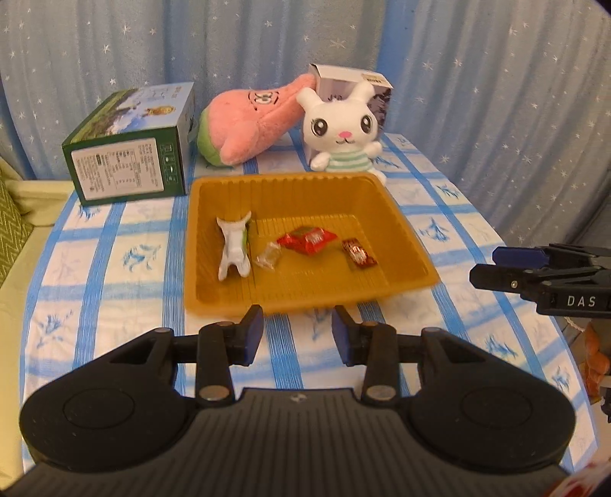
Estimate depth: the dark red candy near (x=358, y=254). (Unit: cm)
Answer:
37.1
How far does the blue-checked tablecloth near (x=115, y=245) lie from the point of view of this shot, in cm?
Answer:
35.2
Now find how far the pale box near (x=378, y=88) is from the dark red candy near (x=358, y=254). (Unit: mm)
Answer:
297
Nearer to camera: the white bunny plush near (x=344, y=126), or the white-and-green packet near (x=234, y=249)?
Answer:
white-and-green packet
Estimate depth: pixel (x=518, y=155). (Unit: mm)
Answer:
730
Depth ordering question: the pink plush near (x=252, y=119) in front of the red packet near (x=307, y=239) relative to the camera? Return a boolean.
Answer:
False
